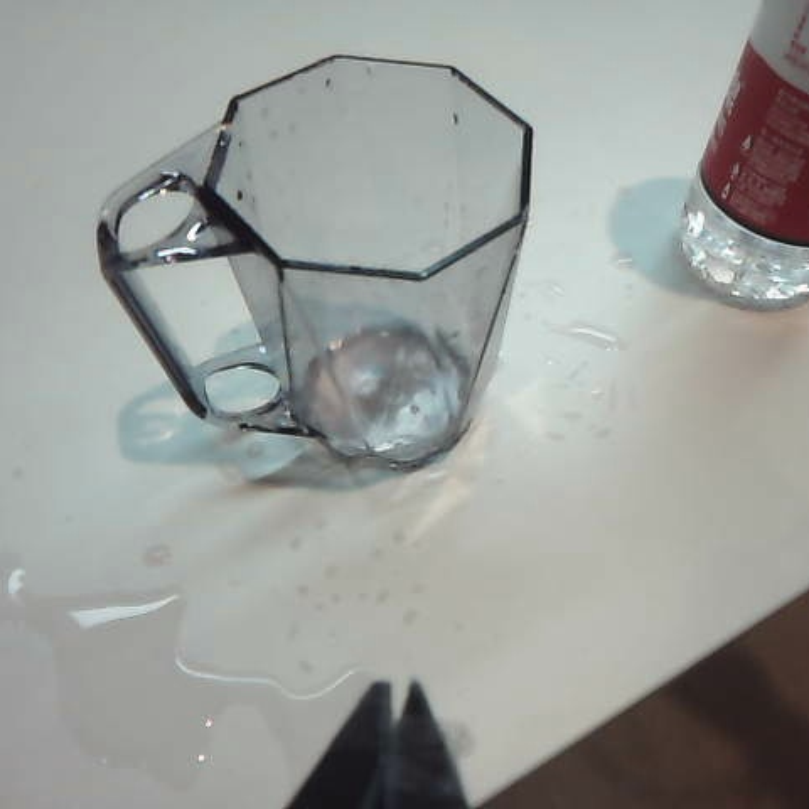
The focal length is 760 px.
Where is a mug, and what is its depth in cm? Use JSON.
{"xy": [358, 186], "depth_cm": 23.0}
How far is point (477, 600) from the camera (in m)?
0.232
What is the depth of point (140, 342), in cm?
27.6
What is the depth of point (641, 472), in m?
0.259
